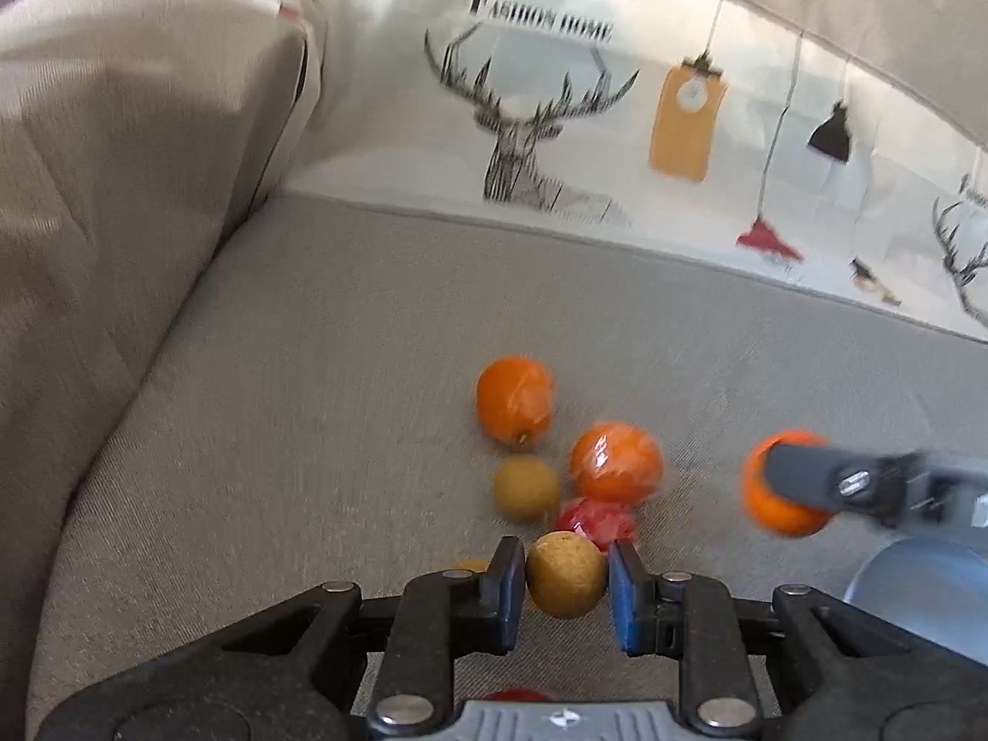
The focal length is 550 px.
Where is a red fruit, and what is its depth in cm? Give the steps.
Location: (598, 520)
Endpoints: (564, 504), (635, 539)
Span in the image = sqrt((635 - 564)^2 + (539 - 504)^2) = 79 px
Real span: about 3.0 cm
Distance = focal length * real span / span in the image = 550 * 3.0 / 79 = 20.9 cm
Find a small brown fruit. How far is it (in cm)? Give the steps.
Location: (566, 567)
Endpoints: (566, 531), (566, 618)
Span in the image = 618 - 531 = 87 px
Real span: about 2.4 cm
Distance = focal length * real span / span in the image = 550 * 2.4 / 87 = 15.2 cm
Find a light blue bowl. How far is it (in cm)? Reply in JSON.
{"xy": [929, 587], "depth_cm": 24.0}
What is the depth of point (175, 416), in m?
0.180
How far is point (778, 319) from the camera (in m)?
0.403
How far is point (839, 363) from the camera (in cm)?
38.7
